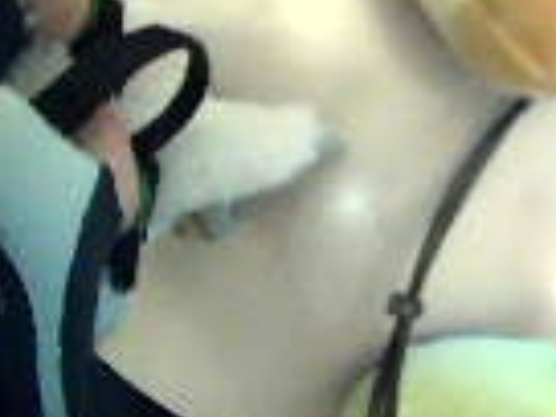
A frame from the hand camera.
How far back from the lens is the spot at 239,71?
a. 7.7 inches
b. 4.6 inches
b
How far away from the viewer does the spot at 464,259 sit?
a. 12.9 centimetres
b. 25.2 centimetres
a
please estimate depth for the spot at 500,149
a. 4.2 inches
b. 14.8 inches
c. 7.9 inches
a
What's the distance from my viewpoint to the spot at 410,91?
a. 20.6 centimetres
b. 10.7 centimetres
b
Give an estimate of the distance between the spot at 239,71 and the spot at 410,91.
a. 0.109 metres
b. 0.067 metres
b
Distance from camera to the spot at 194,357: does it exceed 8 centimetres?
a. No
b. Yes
b
